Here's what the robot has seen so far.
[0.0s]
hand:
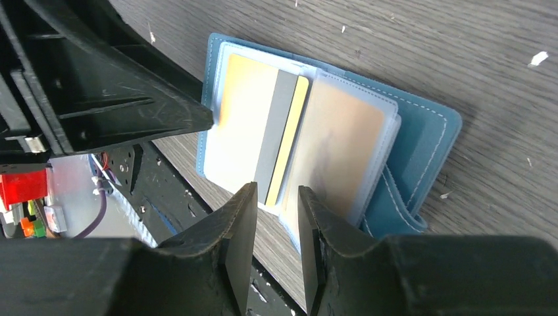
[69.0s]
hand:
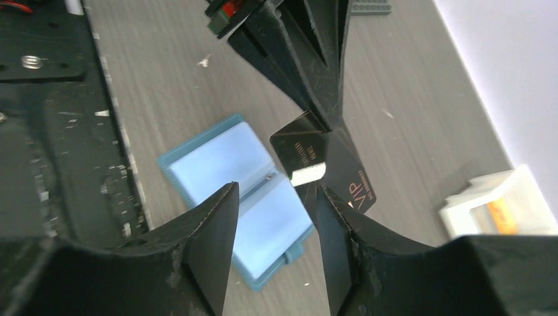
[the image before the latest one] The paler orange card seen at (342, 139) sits 13 centimeters from the camera.
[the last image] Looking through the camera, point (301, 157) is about 17 centimeters away.
